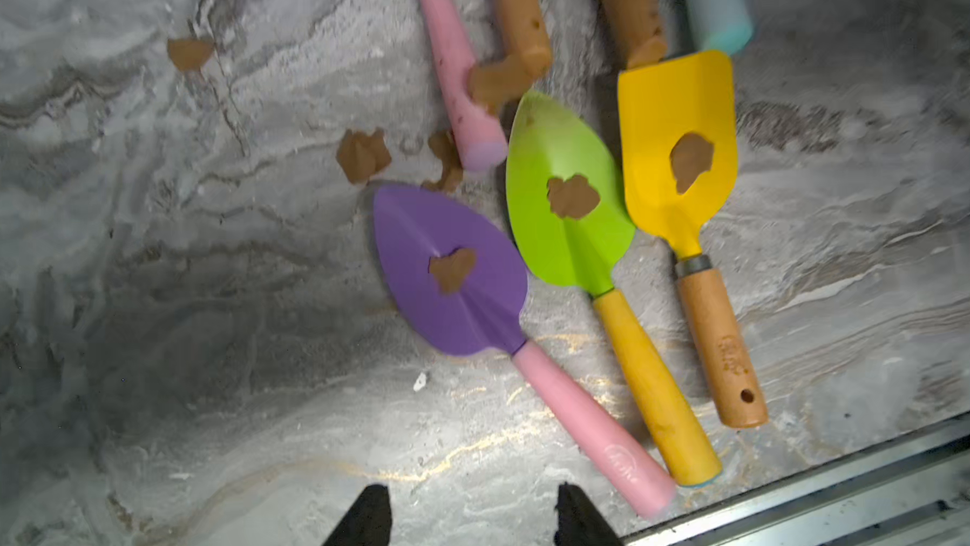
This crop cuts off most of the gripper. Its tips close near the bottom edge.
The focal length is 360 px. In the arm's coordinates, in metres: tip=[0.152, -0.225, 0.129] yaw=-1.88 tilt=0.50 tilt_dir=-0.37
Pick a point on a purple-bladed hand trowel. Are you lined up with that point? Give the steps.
Purple-bladed hand trowel: pixel (426, 225)
Going straight down, the gripper lands at: (471, 401)
Error right in the picture ≈ -0.025 m
Error up in the picture ≈ 0.096 m
Picture right, in the arm's axes = (cos(yaw), sin(yaw)) = (cos(-1.88), sin(-1.88)) = (-0.304, -0.953)
Picture up, in the arm's axes = (-sin(yaw), cos(yaw)) = (0.953, -0.304)
Move = error right × picture right + error up × picture up = -0.025 × (-0.304, -0.953) + 0.096 × (0.953, -0.304) = (0.099, -0.005) m
Goal = tip + move = (0.152, -0.225) + (0.099, -0.005) = (0.251, -0.230) m
Distance to move = √(0.099² + (-0.005)²) = 0.099 m
Lined up (within 0.02 m)? 0.099 ≥ 0.02, so no
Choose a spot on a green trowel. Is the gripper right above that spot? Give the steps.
Green trowel: pixel (569, 218)
Going straight down, the gripper lands at: (471, 401)
Error right in the picture ≈ 0.060 m
Error up in the picture ≈ 0.102 m
Picture right, in the arm's axes = (cos(yaw), sin(yaw)) = (cos(-1.88), sin(-1.88)) = (-0.304, -0.953)
Picture up, in the arm's axes = (-sin(yaw), cos(yaw)) = (0.953, -0.304)
Move = error right × picture right + error up × picture up = 0.060 × (-0.304, -0.953) + 0.102 × (0.953, -0.304) = (0.079, -0.088) m
Goal = tip + move = (0.152, -0.225) + (0.079, -0.088) = (0.231, -0.313) m
Distance to move = √(0.079² + (-0.088)²) = 0.118 m
Lined up (within 0.02 m)? 0.118 ≥ 0.02, so no
